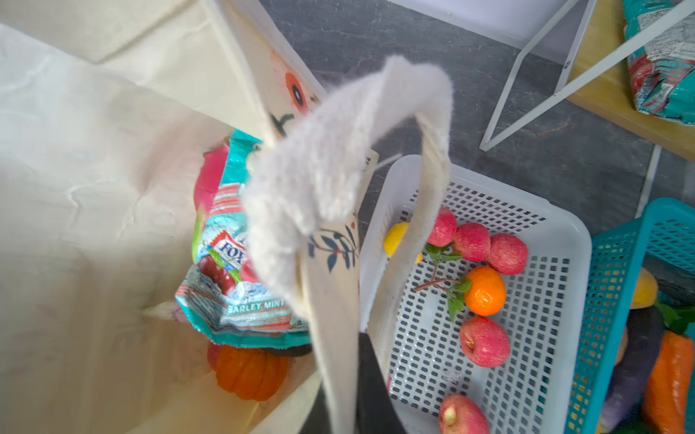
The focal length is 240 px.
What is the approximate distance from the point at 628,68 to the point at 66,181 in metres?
0.538

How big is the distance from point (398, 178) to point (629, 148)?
466 millimetres

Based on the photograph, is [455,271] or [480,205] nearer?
[480,205]

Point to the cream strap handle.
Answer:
(349, 157)

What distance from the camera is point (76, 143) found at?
0.174m

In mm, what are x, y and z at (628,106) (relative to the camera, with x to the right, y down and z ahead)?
(305, -105, 267)

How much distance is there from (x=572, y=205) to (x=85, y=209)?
2.089ft

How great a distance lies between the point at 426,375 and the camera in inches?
14.11

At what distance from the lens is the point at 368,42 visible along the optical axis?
0.463 meters

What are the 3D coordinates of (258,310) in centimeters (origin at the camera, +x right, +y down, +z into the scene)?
(-6.6, 6.8, 17.5)

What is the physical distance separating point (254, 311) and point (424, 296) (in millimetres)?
286

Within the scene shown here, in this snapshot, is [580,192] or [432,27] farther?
[432,27]

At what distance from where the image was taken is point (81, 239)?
0.659 feet

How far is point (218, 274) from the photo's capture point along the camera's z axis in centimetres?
17.2

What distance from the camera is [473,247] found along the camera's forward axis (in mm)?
342

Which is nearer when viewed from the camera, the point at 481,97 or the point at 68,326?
the point at 68,326

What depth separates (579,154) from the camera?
435mm

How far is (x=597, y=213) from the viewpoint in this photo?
41.7cm
